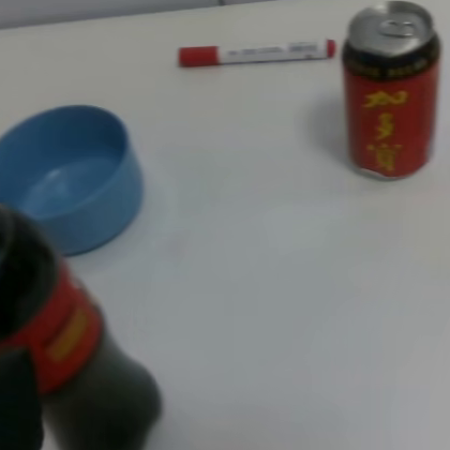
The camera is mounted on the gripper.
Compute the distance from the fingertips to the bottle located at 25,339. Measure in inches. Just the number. 7.0
